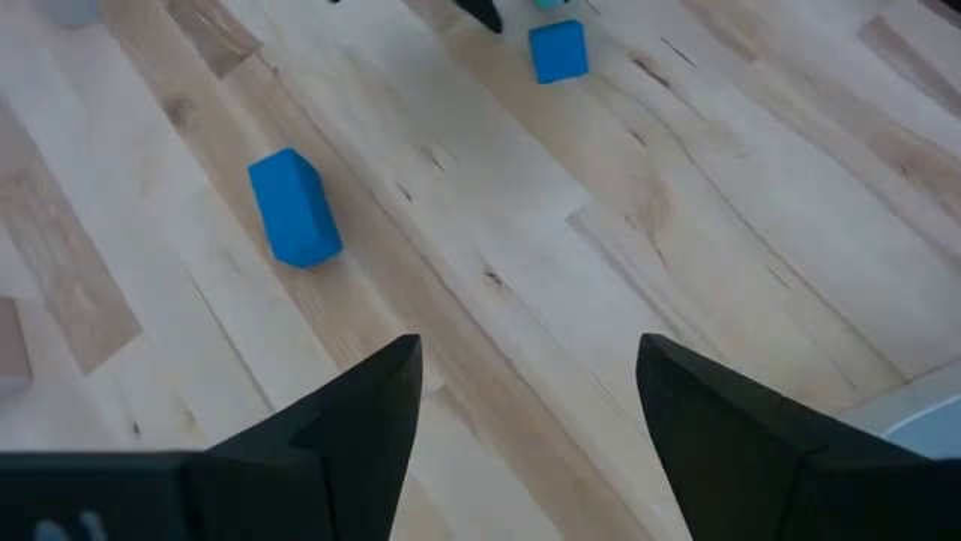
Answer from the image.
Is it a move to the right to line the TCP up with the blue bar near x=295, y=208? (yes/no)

No.

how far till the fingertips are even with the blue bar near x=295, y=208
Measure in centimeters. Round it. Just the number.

17

